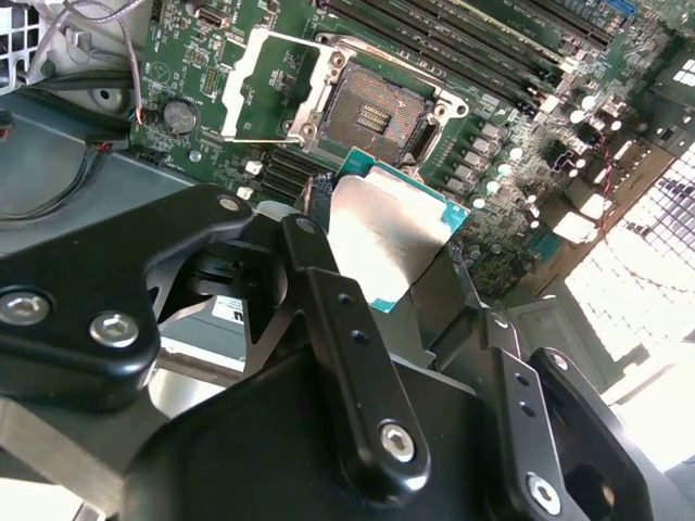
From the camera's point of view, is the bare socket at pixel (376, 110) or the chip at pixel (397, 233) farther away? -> the bare socket
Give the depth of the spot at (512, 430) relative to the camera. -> 7.5 cm
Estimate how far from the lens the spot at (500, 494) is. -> 6.6 cm
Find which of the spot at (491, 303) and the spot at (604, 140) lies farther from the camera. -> the spot at (491, 303)
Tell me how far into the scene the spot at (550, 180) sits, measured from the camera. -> 29.5 cm
